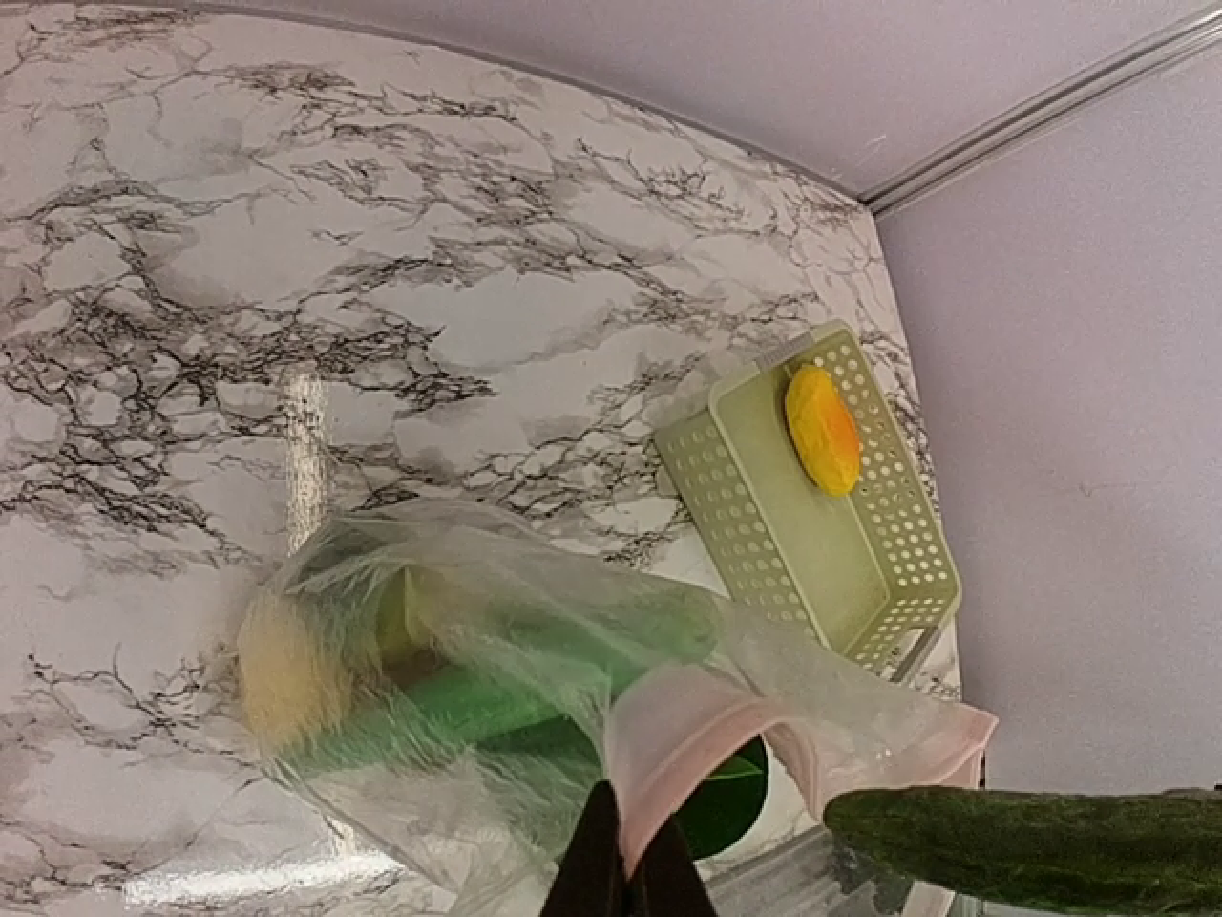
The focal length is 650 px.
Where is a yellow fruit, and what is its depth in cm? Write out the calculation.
Location: (821, 425)
Edges: (798, 369), (847, 491)
Span in the image = sqrt((847 - 798)^2 + (491 - 369)^2) = 131 px
True span ≈ 11.9 cm
Distance from the camera = focal length * true span / span in the image = 650 * 11.9 / 131 = 59.0 cm
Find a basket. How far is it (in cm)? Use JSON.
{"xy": [860, 568], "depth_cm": 59.5}
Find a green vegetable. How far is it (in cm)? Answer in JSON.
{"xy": [1072, 854], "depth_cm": 8.1}
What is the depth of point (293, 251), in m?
0.367
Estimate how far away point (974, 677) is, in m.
0.698
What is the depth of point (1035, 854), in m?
0.083
